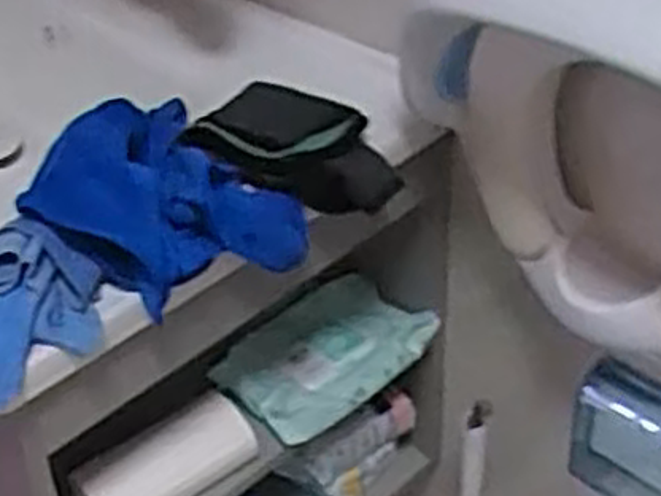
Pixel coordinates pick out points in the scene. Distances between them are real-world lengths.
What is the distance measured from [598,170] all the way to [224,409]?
0.36 metres

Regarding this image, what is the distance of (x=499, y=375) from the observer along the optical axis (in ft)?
3.94

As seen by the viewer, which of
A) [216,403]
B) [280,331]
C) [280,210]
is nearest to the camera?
[280,210]

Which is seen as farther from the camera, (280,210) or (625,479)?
(625,479)

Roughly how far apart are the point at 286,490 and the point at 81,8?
54.7 cm

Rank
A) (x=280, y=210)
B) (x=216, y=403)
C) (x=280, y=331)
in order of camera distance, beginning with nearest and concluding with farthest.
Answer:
1. (x=280, y=210)
2. (x=216, y=403)
3. (x=280, y=331)

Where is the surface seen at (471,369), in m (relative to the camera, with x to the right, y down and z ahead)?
(0.143, 0.126, 1.201)

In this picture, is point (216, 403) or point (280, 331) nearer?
point (216, 403)

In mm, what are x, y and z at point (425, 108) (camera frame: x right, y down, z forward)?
(71, -107, 858)

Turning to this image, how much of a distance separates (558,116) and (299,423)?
13.91 inches

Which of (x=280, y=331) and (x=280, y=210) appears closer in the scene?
(x=280, y=210)

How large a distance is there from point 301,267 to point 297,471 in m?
0.34

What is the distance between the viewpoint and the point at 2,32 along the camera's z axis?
1155mm

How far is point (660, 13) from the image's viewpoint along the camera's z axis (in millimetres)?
663

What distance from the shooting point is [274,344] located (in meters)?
1.08

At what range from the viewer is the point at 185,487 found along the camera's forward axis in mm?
936

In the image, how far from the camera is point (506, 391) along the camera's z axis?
121.2 cm

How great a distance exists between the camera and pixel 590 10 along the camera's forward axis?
2.253ft

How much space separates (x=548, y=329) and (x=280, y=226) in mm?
450

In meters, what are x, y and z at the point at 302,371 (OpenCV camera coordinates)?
(-0.028, 0.114, 1.039)

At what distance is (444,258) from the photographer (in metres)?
1.08

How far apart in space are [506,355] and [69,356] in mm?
586

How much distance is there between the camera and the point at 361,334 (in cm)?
106.7
